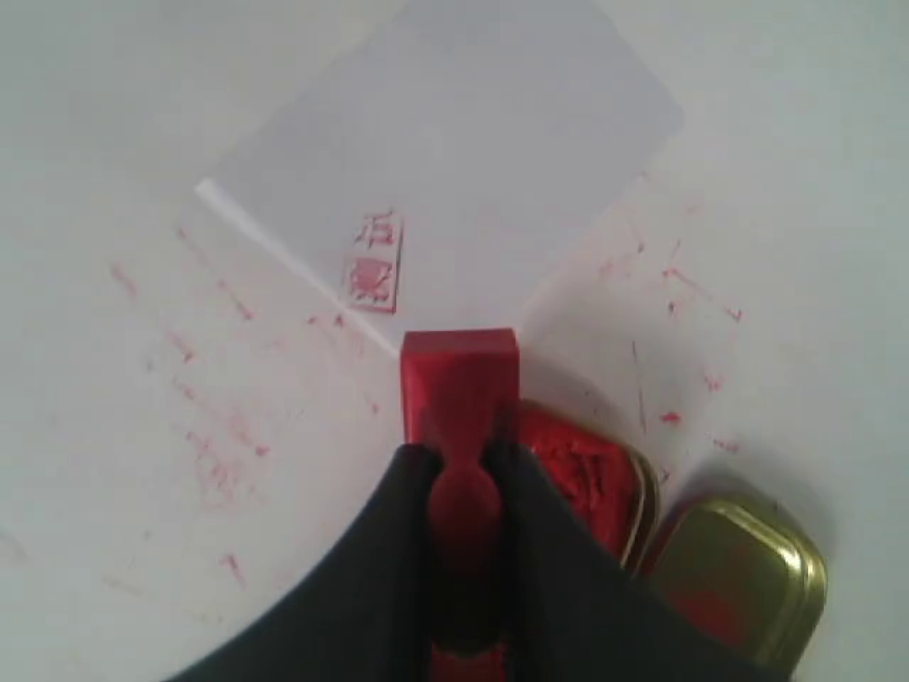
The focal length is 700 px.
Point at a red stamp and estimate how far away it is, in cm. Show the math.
Position in the image: (374, 259)
Opposite edges: (368, 308), (377, 213)
Size in pixels = sqrt((377 - 368)^2 + (308 - 213)^2) = 95 px
Actual size ≈ 3.4 cm
Depth = focal length * actual size / size in pixels = 700 * 3.4 / 95 = 25.1 cm
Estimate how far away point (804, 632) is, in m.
0.30
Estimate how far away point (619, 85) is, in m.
0.28
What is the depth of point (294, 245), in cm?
23.9
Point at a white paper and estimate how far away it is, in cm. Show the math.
Position in the image: (490, 121)
Opposite edges: (344, 58), (567, 246)
Size in pixels = sqrt((567 - 344)^2 + (246 - 58)^2) = 292 px
Actual size ≈ 10.7 cm
Depth = focal length * actual size / size in pixels = 700 * 10.7 / 292 = 25.7 cm
